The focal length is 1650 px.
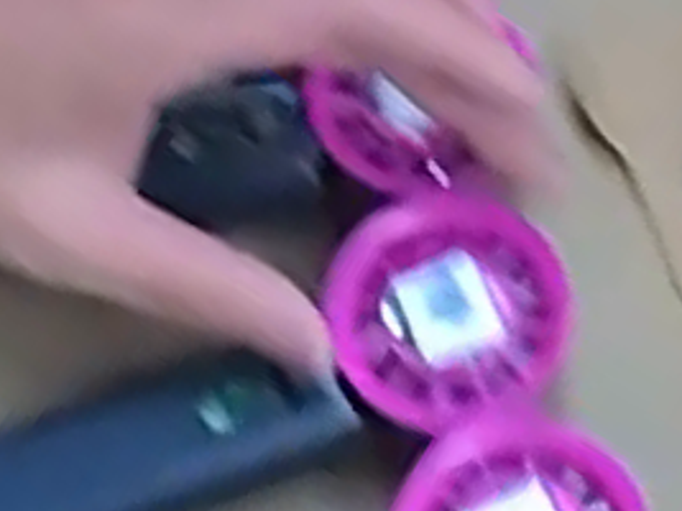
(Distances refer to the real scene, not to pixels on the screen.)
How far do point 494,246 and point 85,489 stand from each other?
114mm

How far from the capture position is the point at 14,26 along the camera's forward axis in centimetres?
36.2

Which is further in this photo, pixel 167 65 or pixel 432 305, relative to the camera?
pixel 432 305

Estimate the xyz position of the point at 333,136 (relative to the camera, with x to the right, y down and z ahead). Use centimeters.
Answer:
(-0.2, -3.0, 41.6)

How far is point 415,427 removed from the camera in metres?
0.383

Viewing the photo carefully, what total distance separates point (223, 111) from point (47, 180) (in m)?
0.075

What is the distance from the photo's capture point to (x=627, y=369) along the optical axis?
0.445 meters

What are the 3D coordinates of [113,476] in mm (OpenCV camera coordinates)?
(-55, 53, 400)

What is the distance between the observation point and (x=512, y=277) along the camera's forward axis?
1.297 ft

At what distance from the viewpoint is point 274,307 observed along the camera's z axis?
0.365 m

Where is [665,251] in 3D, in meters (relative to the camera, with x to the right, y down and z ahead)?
(0.089, -0.001, 0.450)

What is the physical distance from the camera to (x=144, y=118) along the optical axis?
1.156 ft

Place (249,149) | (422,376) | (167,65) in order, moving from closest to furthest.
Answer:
(167,65), (422,376), (249,149)

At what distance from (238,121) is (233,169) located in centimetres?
1.6

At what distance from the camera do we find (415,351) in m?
0.389

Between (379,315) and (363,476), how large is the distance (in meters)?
0.051

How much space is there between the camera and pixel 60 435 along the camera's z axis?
15.64 inches

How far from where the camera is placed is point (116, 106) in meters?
0.353

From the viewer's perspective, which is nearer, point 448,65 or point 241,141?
point 448,65

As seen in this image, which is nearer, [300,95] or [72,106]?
[72,106]

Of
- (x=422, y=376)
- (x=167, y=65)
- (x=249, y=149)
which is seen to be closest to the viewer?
(x=167, y=65)

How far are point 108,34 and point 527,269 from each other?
11.5 cm
